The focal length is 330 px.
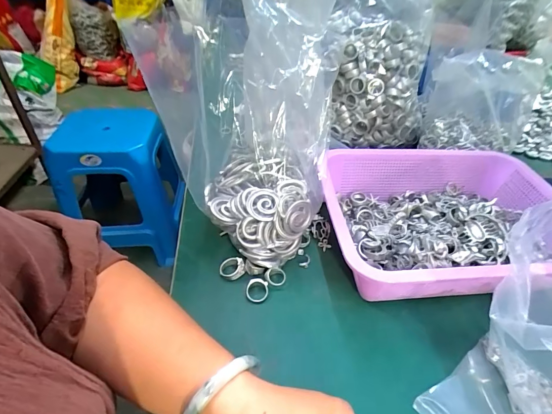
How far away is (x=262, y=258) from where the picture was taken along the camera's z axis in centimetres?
37.2

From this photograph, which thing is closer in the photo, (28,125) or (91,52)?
(28,125)

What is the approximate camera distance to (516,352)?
0.291 m

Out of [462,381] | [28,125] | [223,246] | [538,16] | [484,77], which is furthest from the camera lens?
[28,125]

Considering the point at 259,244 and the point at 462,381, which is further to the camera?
the point at 259,244

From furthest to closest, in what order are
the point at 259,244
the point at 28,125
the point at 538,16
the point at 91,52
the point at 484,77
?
the point at 91,52
the point at 28,125
the point at 538,16
the point at 484,77
the point at 259,244

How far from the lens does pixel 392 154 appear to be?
44.9 centimetres

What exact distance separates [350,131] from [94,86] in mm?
2270

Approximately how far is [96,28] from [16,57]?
896 millimetres

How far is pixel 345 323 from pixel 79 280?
0.242 metres

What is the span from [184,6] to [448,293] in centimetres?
185.0

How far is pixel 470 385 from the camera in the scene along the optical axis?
284 mm

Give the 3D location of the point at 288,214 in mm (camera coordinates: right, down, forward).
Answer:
(15, 8, 351)

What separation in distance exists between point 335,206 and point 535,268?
0.203 m

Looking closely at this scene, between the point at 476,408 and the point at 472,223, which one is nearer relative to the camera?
the point at 476,408

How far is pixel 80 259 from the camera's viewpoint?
0.879ft

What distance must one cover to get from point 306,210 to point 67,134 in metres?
1.511

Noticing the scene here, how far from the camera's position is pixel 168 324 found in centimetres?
27.0

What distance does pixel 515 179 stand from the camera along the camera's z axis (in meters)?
0.447

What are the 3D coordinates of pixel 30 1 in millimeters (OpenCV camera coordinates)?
(-1495, -1264, 2185)

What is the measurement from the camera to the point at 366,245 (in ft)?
1.238

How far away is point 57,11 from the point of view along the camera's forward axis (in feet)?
6.588

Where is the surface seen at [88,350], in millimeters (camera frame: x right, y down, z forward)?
(-142, 110, 269)
